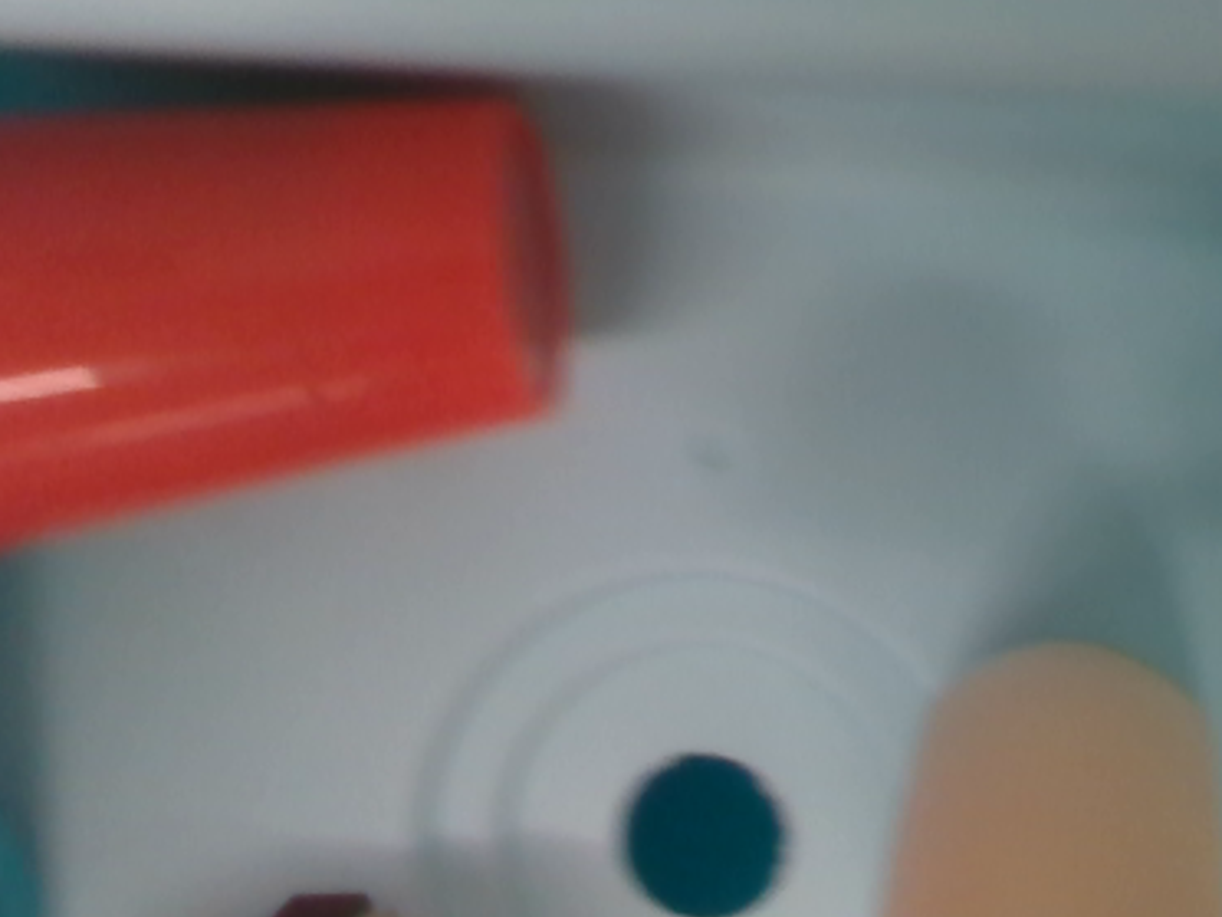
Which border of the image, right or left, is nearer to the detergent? right
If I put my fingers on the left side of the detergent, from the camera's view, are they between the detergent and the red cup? yes
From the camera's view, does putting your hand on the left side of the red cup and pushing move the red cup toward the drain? yes
